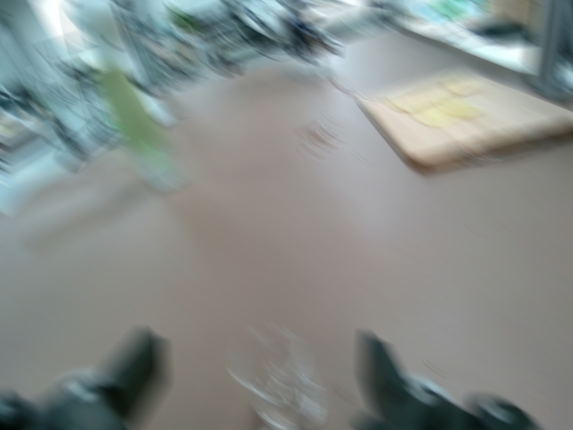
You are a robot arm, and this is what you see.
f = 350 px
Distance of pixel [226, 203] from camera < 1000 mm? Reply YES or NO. YES.
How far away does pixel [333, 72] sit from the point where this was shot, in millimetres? 1125 mm.
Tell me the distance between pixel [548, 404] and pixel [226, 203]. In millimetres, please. 456 mm.
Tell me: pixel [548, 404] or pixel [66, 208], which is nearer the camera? Pixel [548, 404].
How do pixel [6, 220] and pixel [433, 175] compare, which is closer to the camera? Pixel [433, 175].
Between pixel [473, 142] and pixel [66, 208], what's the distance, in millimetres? 776 mm.
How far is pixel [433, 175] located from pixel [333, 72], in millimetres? 774 mm.
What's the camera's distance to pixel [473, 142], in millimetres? 485 mm.
